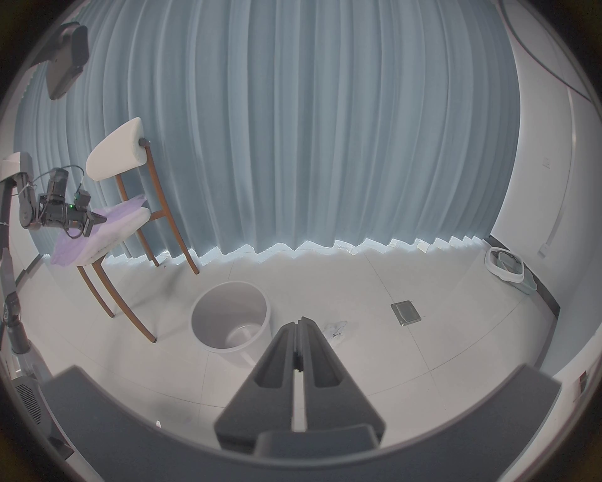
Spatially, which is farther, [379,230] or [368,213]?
[379,230]

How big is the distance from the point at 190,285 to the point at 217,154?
661 mm

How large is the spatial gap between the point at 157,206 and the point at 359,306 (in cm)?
113.2

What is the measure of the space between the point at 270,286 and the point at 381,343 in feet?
1.754

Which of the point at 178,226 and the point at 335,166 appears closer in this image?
the point at 335,166

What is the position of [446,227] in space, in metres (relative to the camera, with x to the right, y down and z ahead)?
(1.063, -0.103, 0.935)

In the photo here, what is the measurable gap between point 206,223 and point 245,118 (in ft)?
1.956

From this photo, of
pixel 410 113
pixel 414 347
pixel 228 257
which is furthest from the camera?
pixel 228 257

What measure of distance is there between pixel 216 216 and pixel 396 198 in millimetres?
979

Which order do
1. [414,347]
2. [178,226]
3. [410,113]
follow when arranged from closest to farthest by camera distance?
[414,347] → [410,113] → [178,226]

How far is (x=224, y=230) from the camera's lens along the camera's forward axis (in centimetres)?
83.0

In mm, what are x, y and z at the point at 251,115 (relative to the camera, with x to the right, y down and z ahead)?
(-201, -514, 548)

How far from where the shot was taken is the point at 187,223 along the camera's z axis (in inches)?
29.87

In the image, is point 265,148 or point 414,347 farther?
point 265,148

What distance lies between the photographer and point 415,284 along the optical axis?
73.4cm

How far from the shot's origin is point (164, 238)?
786mm

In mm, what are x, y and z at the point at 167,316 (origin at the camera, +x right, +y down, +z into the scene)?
(-601, 340, 568)

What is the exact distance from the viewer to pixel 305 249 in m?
1.002

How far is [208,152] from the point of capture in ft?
1.972

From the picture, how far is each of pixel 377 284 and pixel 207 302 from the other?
738 mm

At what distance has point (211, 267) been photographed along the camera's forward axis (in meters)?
0.853

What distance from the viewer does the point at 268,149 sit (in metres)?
0.682

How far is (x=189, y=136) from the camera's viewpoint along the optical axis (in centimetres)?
59.9
